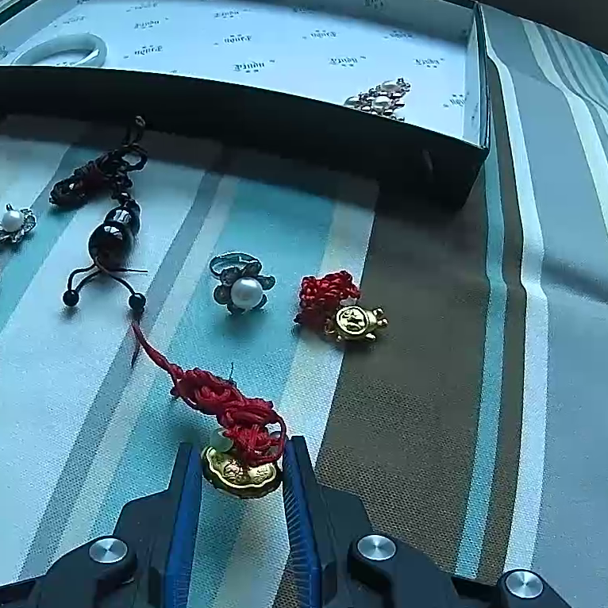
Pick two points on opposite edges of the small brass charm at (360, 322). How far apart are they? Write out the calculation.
Physical size ≈ 2.2 cm
Edges: (325, 322), (387, 322)
Apparent size = 387 − 325 = 62 px
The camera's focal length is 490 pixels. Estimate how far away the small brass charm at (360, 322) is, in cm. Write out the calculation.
Distance from the camera = focal length × physical size / apparent size = 490 × 2.2 / 62 = 17.4 cm
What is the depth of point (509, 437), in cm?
14.4
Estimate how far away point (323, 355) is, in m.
0.16
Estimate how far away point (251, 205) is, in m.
0.20
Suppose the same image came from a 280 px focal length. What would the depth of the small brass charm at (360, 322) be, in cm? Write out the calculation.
Distance from the camera = focal length × physical size / apparent size = 280 × 2.2 / 62 = 9.9 cm
